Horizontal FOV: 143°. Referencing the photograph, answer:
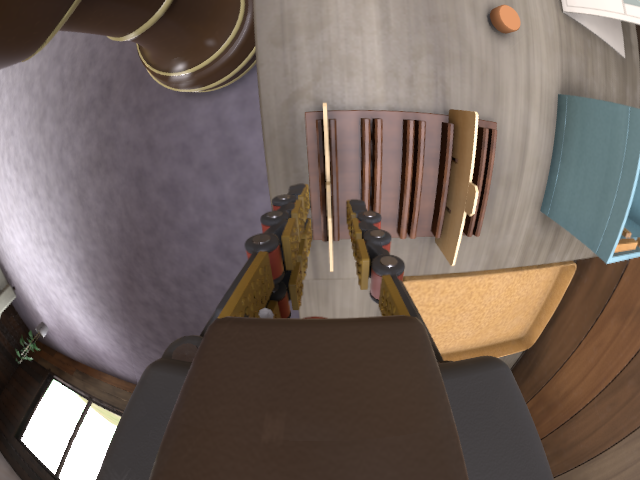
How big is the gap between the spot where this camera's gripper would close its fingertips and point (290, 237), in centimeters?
6.2

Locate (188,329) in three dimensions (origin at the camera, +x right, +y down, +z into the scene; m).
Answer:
(-0.931, 0.634, 1.577)

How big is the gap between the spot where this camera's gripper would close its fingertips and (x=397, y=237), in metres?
0.144

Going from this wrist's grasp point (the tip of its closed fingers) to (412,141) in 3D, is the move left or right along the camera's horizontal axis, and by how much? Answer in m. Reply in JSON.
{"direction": "right", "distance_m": 0.080}

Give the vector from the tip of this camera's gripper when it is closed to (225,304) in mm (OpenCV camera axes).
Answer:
(-34, 30, -97)

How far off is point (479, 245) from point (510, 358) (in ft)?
1.931

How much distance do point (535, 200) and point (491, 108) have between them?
5.77 inches

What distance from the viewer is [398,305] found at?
0.282 feet

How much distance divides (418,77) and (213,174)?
102.0cm

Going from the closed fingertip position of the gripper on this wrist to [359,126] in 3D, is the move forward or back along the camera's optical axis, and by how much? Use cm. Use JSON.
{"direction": "forward", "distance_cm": 5.9}

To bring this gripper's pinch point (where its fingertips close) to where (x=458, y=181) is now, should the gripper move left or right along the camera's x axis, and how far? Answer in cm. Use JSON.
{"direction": "right", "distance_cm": 12.6}

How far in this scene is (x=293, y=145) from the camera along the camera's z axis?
9.70 inches

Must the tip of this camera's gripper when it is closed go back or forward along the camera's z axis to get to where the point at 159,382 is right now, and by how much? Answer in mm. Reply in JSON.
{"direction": "back", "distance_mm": 126}

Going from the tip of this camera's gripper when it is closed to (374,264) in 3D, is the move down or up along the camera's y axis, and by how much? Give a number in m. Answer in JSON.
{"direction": "down", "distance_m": 0.021}

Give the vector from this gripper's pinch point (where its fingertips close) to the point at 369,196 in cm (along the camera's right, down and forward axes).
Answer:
(4.3, -3.2, 7.7)

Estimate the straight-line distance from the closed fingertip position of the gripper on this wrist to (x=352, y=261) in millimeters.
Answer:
153

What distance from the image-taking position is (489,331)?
49.5 centimetres

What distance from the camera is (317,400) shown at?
2.3cm

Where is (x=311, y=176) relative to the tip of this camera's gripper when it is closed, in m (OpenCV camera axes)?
(-0.014, -0.054, 0.086)

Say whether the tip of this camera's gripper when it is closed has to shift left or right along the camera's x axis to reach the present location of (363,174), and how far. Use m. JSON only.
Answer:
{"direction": "right", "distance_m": 0.036}
